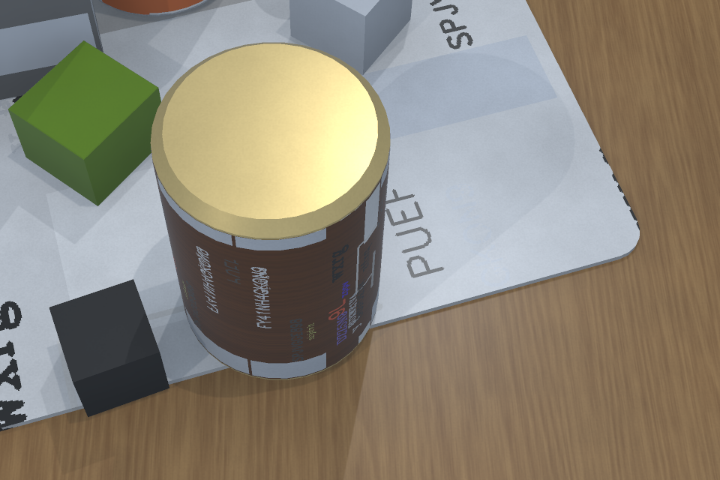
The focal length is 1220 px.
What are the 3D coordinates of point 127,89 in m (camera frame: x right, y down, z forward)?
(-0.090, -0.059, 0.474)

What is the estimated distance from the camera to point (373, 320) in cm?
46.3

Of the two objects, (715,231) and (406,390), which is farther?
(715,231)

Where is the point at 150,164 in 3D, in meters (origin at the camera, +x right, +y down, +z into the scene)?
(-0.086, -0.031, 0.497)

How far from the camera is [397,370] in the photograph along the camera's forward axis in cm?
45.6

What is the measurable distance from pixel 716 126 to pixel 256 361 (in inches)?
8.88

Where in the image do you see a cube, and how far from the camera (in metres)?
[109, 347], 0.421 metres

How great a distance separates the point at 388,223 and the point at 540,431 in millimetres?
102

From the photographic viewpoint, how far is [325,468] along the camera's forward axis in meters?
0.436

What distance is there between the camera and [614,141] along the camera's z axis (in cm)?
51.2

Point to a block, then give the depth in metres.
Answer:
(88,121), 0.466 metres

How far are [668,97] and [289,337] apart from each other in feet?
0.698

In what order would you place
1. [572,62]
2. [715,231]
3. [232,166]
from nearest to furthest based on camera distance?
[232,166]
[715,231]
[572,62]

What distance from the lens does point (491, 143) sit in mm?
507

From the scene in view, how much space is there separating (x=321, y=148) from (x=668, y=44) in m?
0.233

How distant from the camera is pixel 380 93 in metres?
0.518

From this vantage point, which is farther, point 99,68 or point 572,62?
point 572,62

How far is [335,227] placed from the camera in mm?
364

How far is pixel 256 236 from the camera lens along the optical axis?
0.358 m
